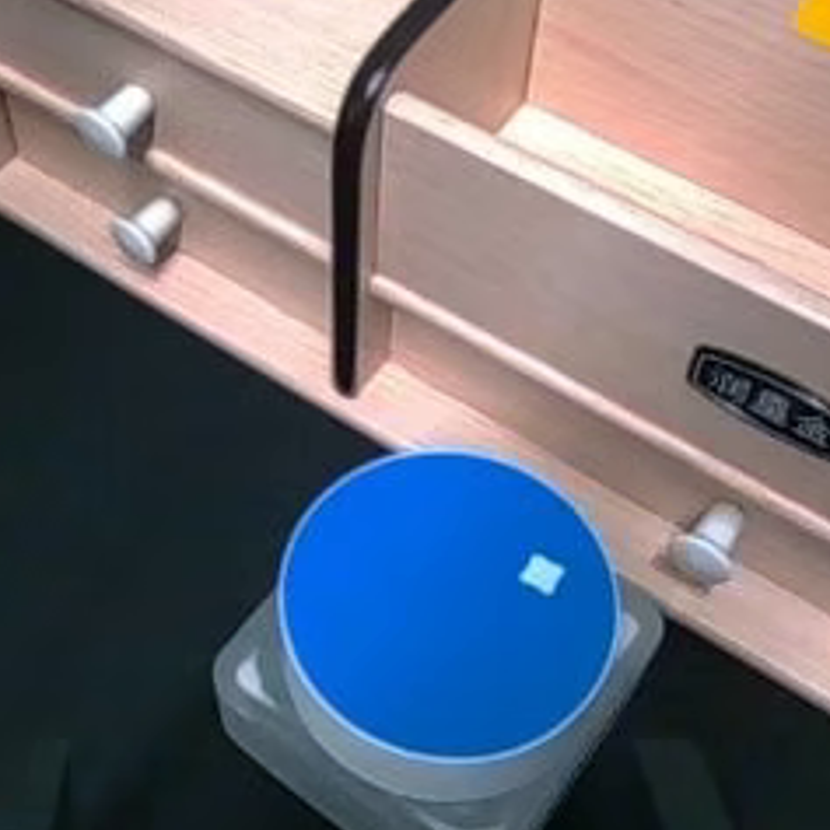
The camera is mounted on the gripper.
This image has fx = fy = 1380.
The width of the small round blue-lidded jar is 5.2 centimetres.
From the viewpoint of this photo, the small round blue-lidded jar is 21.8 centimetres away.
